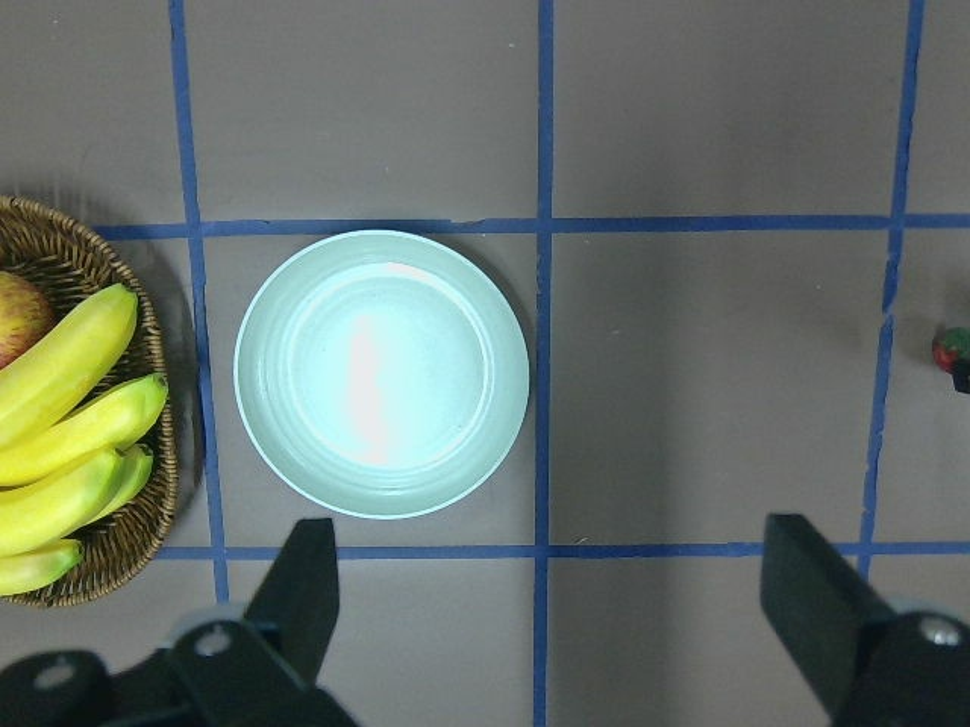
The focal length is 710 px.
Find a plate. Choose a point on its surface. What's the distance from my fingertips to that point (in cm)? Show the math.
Where the fingertips would meet: at (548, 532), depth ≈ 15.9 cm
Plate: at (382, 455), depth ≈ 50.4 cm
Ahead = object depth − fingertip depth = 50.4 − 15.9 = 34.5 cm
Right of the fingertips ≈ -9.3 cm
Down from the fingertips ≈ 2.9 cm
Total distance = √(ahead² + right² + down²) = √(34.5² + (-9.3)² + 2.9²) = 35.8 cm
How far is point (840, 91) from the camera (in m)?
0.466
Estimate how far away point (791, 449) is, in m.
0.511
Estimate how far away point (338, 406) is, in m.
0.498
